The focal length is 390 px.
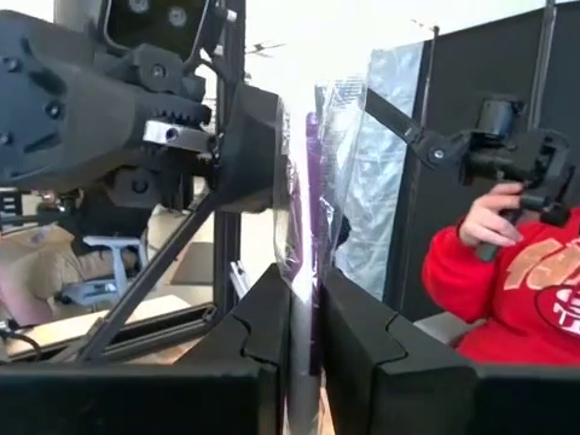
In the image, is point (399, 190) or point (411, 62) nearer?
point (411, 62)

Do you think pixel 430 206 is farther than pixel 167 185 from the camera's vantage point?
Yes

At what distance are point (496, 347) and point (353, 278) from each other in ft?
6.224

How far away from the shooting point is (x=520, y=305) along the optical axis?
66.5 cm

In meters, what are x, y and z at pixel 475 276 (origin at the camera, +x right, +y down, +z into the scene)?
(0.311, 0.099, 0.679)

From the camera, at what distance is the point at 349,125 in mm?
96

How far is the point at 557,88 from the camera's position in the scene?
1.359 metres

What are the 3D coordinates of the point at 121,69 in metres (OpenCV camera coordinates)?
(-0.076, -0.067, 0.171)

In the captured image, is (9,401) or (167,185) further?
(167,185)

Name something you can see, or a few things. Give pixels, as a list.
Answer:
- clear-wrapped toothbrush (296,243)

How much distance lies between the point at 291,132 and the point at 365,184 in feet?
7.885

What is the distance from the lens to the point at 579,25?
1315 millimetres

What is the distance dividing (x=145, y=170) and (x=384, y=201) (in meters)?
2.258

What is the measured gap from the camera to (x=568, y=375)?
3.7cm

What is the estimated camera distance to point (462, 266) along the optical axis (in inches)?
26.68

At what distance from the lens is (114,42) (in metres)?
0.183

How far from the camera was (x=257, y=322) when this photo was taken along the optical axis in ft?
0.234

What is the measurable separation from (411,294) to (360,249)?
1.405 feet
